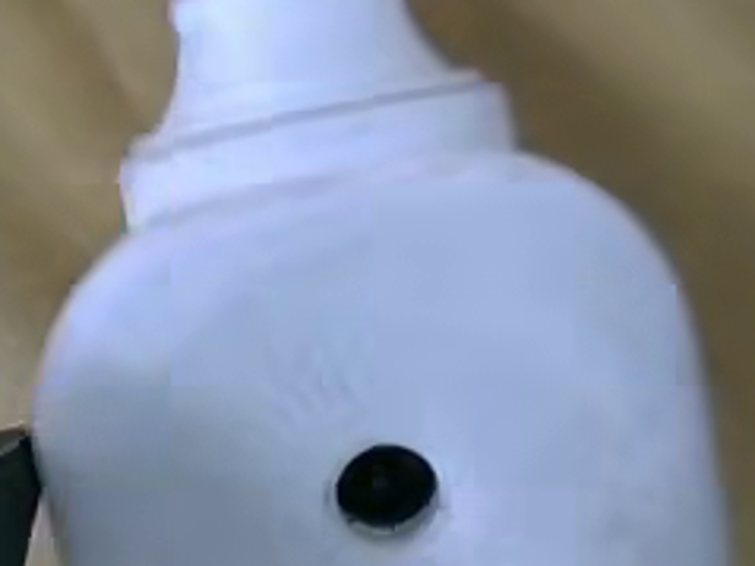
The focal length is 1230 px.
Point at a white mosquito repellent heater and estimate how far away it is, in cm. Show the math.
Position in the image: (377, 494)
Edge pixels: (45, 362), (644, 237)
Size in pixels = √((644 − 45)² + (362 − 237)²) = 612 px
Actual size ≈ 4.8 cm
Depth = focal length × actual size / size in pixels = 1230 × 4.8 / 612 = 9.6 cm
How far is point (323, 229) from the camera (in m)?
0.092
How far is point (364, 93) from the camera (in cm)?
10.0
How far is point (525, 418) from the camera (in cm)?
9.5
